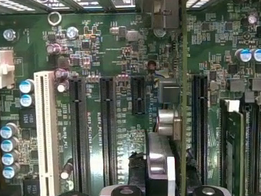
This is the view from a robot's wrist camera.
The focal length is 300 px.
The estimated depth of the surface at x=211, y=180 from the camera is 21.2 cm.
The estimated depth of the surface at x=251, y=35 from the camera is 19.8 cm.
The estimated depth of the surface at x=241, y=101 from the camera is 19.4 cm.
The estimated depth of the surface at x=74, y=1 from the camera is 16.2 cm.
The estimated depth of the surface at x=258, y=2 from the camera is 19.3 cm.
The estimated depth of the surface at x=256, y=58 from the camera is 19.2 cm.
